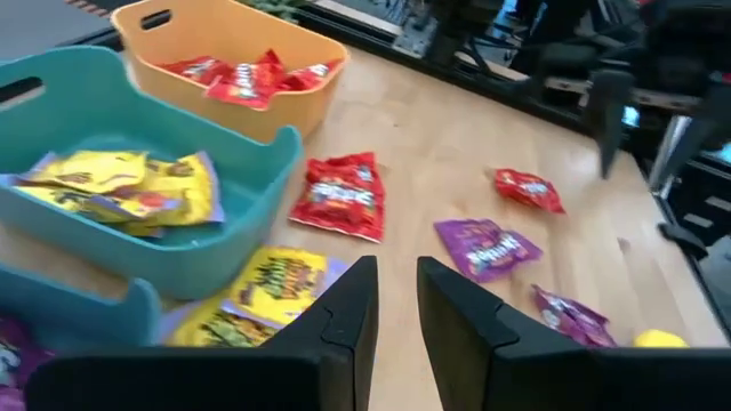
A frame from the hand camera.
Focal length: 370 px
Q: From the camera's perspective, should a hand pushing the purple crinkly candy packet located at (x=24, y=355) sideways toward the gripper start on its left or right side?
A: left
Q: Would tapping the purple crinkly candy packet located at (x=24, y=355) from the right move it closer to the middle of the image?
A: no
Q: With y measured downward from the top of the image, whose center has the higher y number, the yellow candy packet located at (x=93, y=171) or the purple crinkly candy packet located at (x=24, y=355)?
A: the purple crinkly candy packet
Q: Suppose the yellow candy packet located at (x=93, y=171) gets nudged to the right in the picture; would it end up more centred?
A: yes
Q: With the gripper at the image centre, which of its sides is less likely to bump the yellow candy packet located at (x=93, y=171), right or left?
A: right
